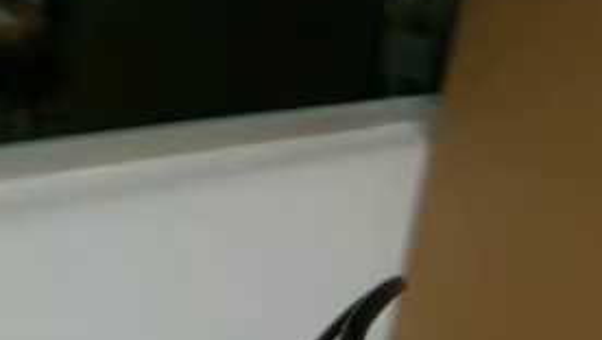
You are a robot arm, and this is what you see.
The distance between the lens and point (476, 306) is 65 cm.
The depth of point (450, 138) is 65 cm.
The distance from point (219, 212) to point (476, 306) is 26 cm.
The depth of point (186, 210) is 56 cm.
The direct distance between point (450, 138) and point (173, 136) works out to 26 cm.
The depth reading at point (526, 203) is 59 cm.
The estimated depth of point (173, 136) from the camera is 54 cm.
